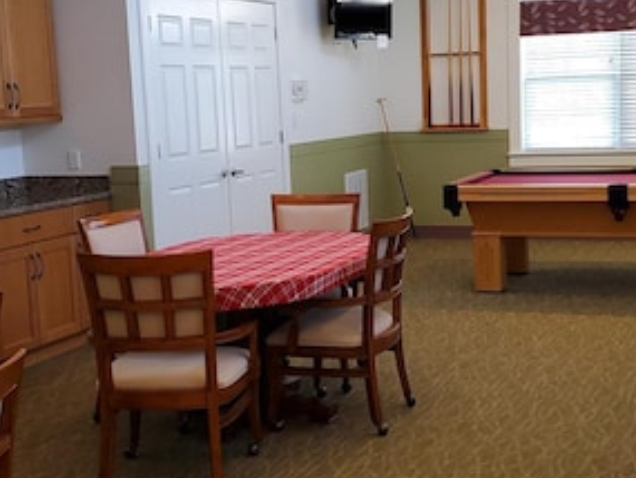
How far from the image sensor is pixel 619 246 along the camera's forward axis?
863cm

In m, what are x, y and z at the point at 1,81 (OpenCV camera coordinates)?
(-1.83, -0.92, 6.14)

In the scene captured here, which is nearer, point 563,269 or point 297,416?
point 297,416

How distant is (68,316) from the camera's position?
6134 mm

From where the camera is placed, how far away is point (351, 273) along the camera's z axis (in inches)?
166

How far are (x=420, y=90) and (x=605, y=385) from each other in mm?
5639

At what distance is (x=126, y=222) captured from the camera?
4650 mm

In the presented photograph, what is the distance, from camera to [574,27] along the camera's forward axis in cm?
936

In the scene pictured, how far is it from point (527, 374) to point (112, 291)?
2.36 meters

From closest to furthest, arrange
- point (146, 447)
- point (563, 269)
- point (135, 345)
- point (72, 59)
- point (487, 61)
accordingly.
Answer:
point (135, 345)
point (146, 447)
point (72, 59)
point (563, 269)
point (487, 61)

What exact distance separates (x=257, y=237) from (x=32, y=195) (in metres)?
1.87

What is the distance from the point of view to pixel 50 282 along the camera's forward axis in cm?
598

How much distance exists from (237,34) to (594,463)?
15.6ft

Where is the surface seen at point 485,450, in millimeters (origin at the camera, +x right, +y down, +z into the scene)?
(680, 855, 4122)

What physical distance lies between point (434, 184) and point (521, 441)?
6.10 m

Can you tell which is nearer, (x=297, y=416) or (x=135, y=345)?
(x=135, y=345)

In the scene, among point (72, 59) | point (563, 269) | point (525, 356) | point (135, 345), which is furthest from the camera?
point (563, 269)

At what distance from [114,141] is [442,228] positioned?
428 cm

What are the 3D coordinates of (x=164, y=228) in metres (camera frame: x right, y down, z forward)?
(-0.99, -0.07, 6.79)

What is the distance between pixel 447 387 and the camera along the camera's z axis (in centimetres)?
498

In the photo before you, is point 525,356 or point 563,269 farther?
point 563,269

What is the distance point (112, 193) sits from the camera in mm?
6601

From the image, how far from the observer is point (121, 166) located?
6565 mm
